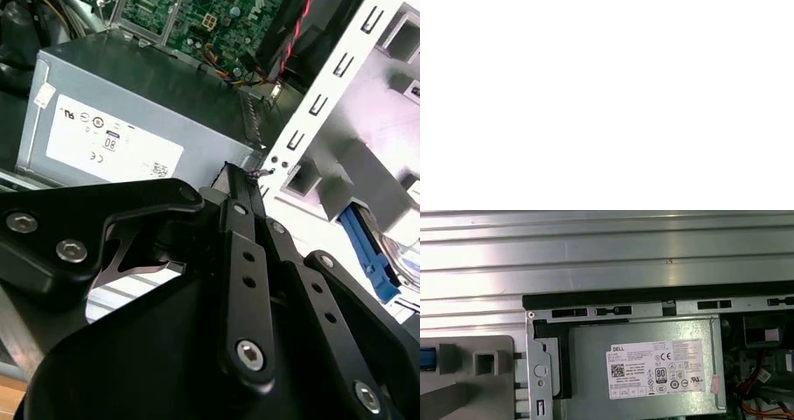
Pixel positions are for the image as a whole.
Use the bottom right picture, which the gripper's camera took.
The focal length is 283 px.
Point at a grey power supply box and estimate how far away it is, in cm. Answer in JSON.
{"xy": [647, 370], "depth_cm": 22.1}
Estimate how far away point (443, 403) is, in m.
0.30
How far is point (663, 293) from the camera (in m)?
0.21
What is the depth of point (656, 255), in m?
0.39
